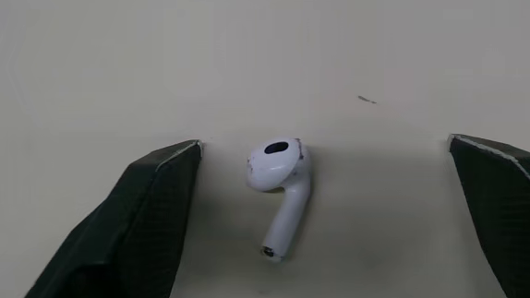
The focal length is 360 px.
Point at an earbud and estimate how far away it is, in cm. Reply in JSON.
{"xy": [280, 163], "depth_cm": 8.6}
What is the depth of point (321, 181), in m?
0.10
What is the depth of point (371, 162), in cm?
9.9
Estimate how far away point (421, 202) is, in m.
0.10
